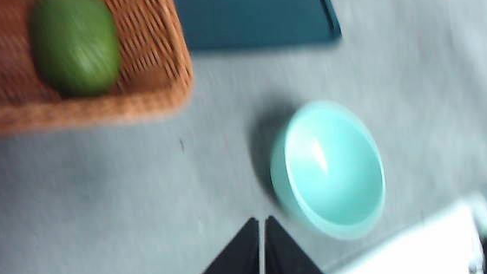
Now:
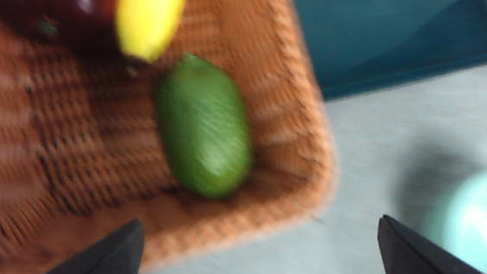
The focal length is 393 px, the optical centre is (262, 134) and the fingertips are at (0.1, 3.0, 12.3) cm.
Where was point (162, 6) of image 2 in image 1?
out of view
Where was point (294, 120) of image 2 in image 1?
[162, 41]
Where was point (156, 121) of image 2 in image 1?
[30, 42]
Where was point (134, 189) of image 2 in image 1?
[4, 94]
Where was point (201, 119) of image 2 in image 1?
[76, 25]
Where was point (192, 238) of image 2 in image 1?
[58, 113]
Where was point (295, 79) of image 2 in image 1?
[163, 7]
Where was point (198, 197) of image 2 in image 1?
[66, 95]
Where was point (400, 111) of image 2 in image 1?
[256, 70]
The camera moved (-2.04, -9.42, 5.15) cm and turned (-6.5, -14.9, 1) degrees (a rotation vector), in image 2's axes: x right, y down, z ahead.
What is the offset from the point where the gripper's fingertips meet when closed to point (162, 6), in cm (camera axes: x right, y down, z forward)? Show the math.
Match in image 1: out of view, so can't triangulate
Estimated depth: about 24.2 cm
Right of the camera = (x - centre x) * depth / focal length = (162 - 262) * 24.2 / 393 = -6.2 cm
Down from the camera = (y - centre y) * depth / focal length = (6 - 134) * 24.2 / 393 = -7.9 cm
From the fingertips = (right, down, depth) - fingertips = (-6.2, -7.9, 24.2) - (0.1, 3.0, 12.3) = (-6.3, -10.9, 11.9) cm
Is that point where the fingertips would close? no
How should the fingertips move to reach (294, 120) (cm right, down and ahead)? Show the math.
Match in image 1: (162, 41)
Lens distortion: small
With the camera's turn undone = (162, 41) rotated by (6.5, 14.9, -1) degrees = (263, -3)
Parallax in y = -3 - 120 = -123 px
Pixels from centre = -3 - 134 = -137 px
Depth = (focal length * move down - pixels from centre * move ahead) / parallax = (393 * (-9.42) - (-137) * 5.15) / (-123) = (-3702.06 - (-705.55)) / (-123) = -2996.51 / (-123) = 24.4 cm
Right of the camera = (x - centre x) * depth / focal length = (294 - 262) * 24.4 / 393 = 2.0 cm
Down from the camera = (y - centre y) * depth / focal length = (120 - 134) * 24.4 / 393 = -0.9 cm
From the fingertips = (right, down, depth) - fingertips = (2.0, -0.9, 24.4) - (0.1, 3.0, 12.3) = (1.9, -3.9, 12.1) cm
Is that point where the fingertips would close? no
